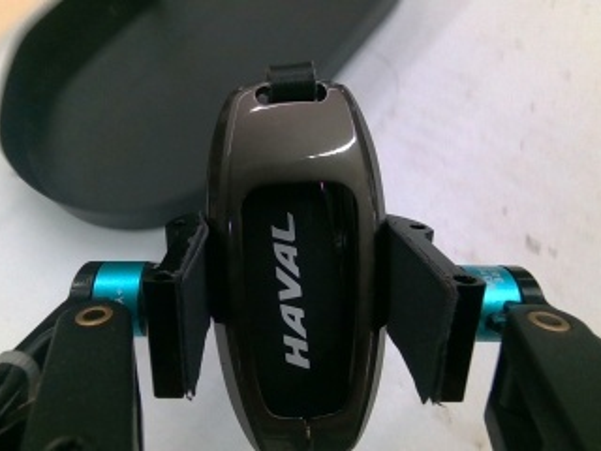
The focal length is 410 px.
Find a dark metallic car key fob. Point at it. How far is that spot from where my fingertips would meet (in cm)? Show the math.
Where the fingertips would meet: at (290, 252), depth ≈ 11.4 cm
Dark metallic car key fob: at (295, 192), depth ≈ 7.8 cm
Forward = object depth - fingertip depth = 7.8 - 11.4 = -3.6 cm
Right of the fingertips ≈ -0.2 cm
Down from the fingertips ≈ -1.4 cm
Straight-line distance = √(forward² + right² + down²) = √((-3.6)² + (-0.2)² + (-1.4)²) = 3.9 cm
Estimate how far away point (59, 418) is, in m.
0.05
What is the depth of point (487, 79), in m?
0.24
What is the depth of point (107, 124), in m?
0.24
